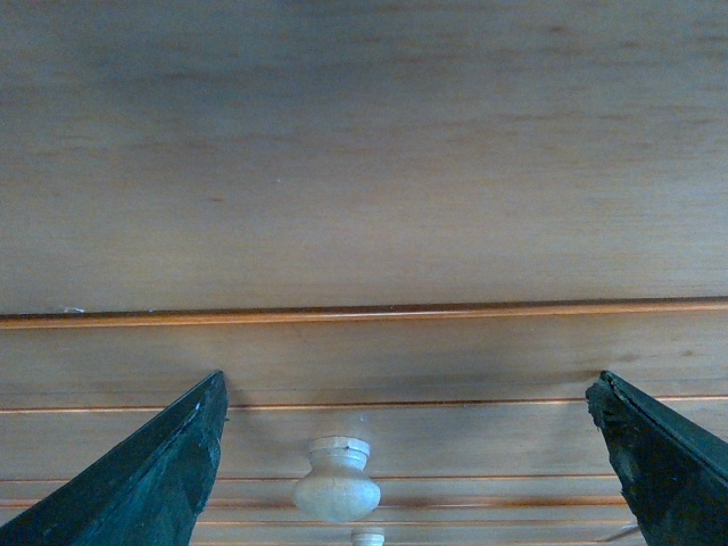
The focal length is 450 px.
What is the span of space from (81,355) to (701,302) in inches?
4.78

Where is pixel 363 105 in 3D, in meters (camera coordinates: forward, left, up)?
(0.055, 0.000, 0.021)

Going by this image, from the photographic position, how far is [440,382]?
10.2cm

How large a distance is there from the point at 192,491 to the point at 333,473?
1.94 inches

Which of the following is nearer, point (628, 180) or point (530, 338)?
point (628, 180)

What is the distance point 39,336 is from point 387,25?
0.087m

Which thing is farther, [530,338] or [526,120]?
[530,338]

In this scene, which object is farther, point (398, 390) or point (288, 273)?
point (398, 390)

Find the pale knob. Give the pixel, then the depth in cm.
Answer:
(338, 484), 12.3 cm

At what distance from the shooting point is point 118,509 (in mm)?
63

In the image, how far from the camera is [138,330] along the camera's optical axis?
0.087m

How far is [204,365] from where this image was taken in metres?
0.097

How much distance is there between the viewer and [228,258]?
0.072 metres

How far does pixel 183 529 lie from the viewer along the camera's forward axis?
3.21 inches

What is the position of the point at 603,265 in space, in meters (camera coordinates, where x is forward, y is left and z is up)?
(0.073, -0.039, 0.002)

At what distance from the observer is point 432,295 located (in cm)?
7.8

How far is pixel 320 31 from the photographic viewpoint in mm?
49

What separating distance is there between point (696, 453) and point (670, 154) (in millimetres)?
48
